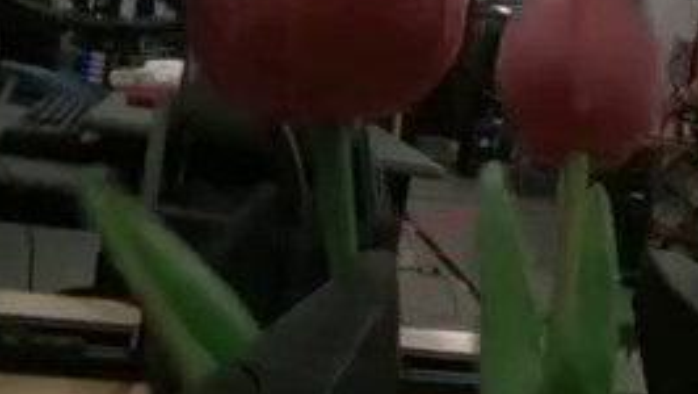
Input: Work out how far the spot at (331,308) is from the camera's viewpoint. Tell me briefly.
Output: Maybe 88 mm.
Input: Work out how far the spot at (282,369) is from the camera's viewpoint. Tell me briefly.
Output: Maybe 75 mm.
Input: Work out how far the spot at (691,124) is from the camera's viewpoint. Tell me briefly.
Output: Maybe 4856 mm.
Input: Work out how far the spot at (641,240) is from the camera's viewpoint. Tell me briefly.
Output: Maybe 4683 mm.
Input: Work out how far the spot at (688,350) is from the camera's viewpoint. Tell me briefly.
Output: Maybe 90 mm.
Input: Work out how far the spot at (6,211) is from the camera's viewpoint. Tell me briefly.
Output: Maybe 1033 mm.
